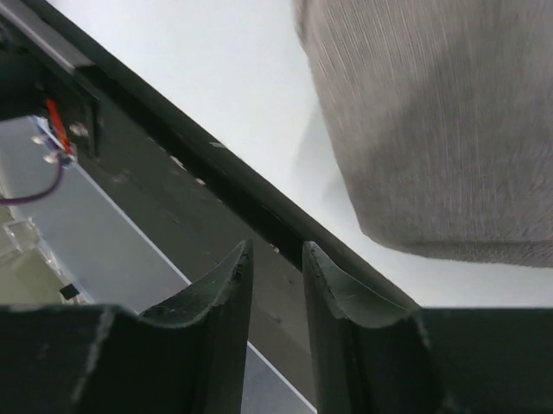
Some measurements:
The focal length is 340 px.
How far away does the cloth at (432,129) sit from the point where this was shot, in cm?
The depth is 14.5 cm.
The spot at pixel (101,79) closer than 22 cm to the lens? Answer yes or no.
No.
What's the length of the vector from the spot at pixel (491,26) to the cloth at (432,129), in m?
About 0.042 m, straight-line.
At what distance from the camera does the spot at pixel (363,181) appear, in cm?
Maybe 17.7 cm.
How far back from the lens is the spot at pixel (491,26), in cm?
About 11.7 cm from the camera.
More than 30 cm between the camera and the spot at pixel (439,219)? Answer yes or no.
No.
